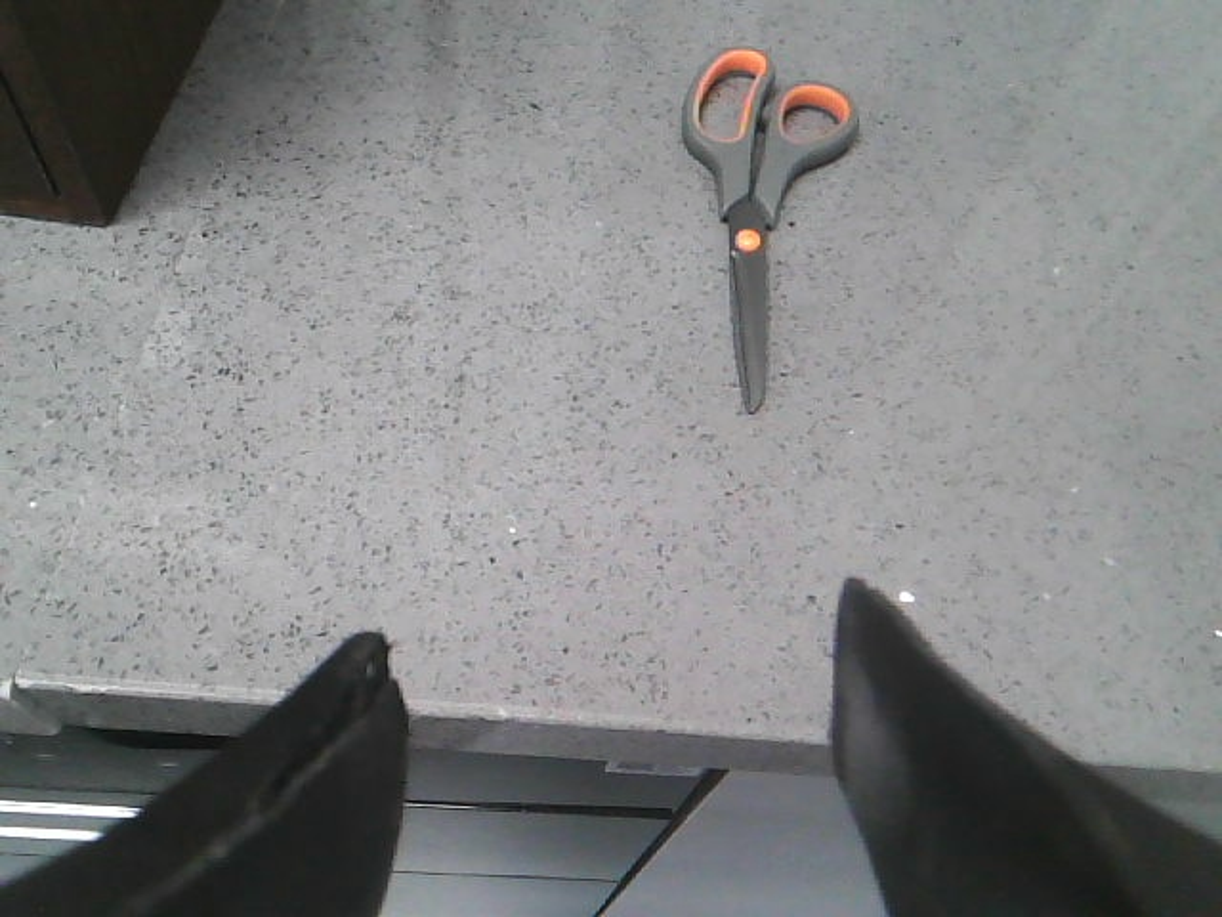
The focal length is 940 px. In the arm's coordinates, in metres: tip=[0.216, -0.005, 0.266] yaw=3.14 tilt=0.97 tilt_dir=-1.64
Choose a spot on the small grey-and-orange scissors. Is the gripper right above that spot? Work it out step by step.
Small grey-and-orange scissors: pixel (758, 201)
Where the gripper would land: (572, 907)
Offset right in the image: about 0.076 m
Offset up in the image: about 0.264 m
Image right, in the arm's axes = (cos(yaw), sin(yaw)) = (cos(3.14), sin(3.14)) = (-1.000, 0.002)
Image up, in the arm's axes = (-sin(yaw), cos(yaw)) = (-0.002, -1.000)
Move = offset right * image right + offset up * image up = 0.076 * (-1.000, 0.002) + 0.264 * (-0.002, -1.000) = (-0.077, -0.264) m
Target = tip + move = (0.216, -0.005) + (-0.077, -0.264) = (0.139, -0.269) m
Distance to move = sqrt((-0.077)^2 + (-0.264)^2) = 0.275 m
Lined up (within 0.02 m)? 0.275 >= 0.02, so no
